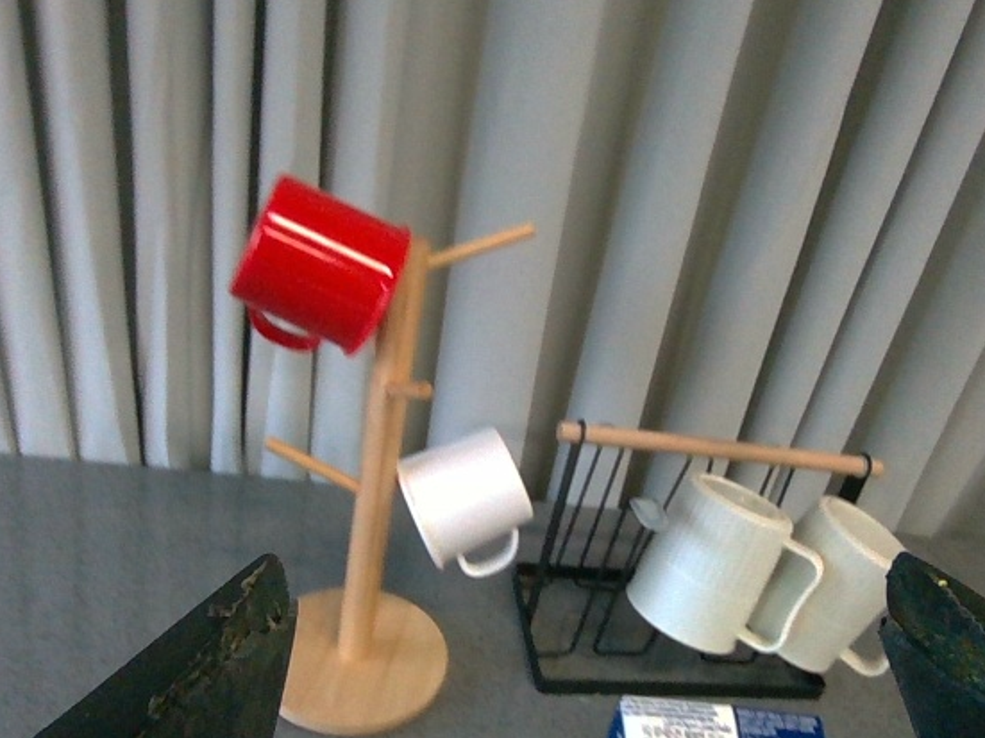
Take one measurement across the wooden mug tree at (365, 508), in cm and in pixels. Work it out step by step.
Physical size ≈ 29.2 cm
Edge pixels: (321, 731), (419, 238)
Size in the image = √((419 - 321)² + (731 - 238)²) = 503 px
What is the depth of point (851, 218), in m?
0.607
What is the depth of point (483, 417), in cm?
66.3
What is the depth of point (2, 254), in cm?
54.2
